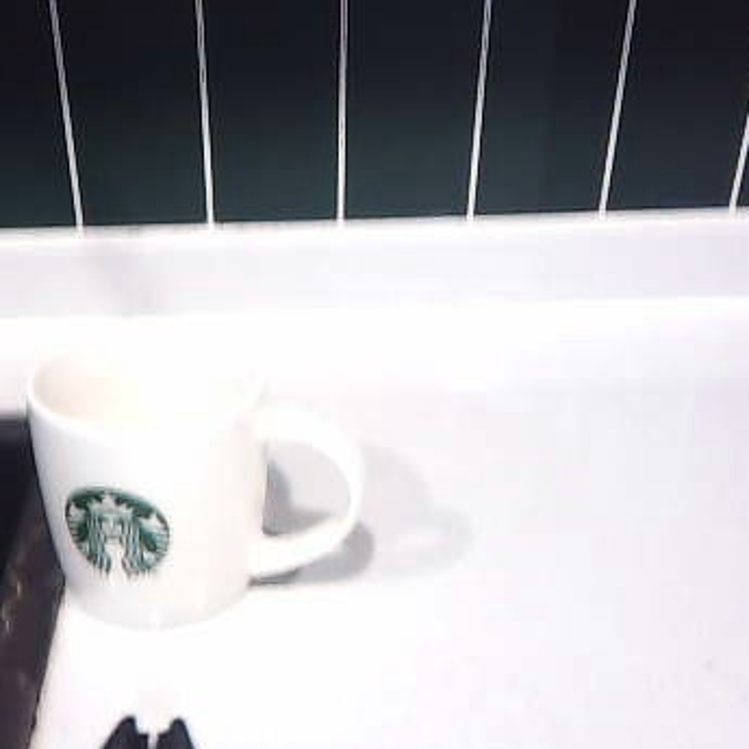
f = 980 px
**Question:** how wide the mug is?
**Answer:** Maybe 4.5 inches.

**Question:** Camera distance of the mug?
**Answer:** Its depth is about 13.0 inches.

